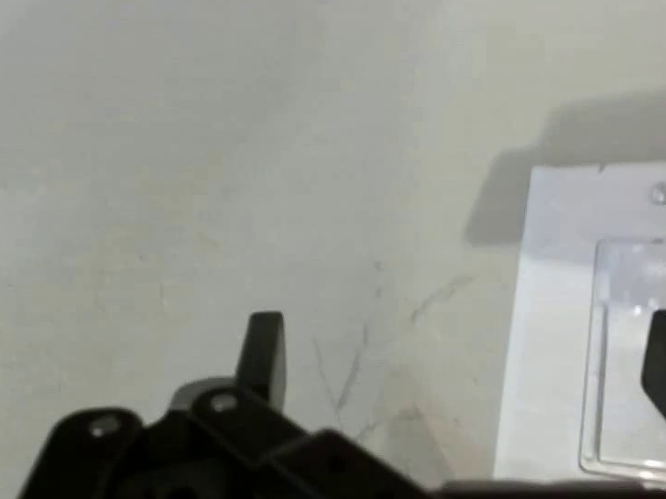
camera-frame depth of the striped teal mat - Striped teal mat not visible.
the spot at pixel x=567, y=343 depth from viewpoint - 192 mm.
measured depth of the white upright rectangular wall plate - 194 mm.
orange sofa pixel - Can't see any orange sofa.
